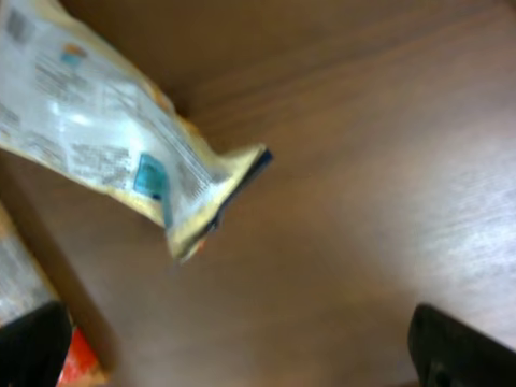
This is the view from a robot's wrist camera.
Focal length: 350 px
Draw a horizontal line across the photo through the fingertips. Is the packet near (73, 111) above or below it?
The packet near (73, 111) appears above the fingertips in the photo.
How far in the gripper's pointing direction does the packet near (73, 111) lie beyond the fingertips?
Something like 153 millimetres.
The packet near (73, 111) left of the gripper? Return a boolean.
true
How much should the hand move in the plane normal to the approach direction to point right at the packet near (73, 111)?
Shift 108 millimetres left and 26 millimetres up.
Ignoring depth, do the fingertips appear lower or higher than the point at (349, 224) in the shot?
In the shot, the fingertips appear lower than the point at (349, 224).
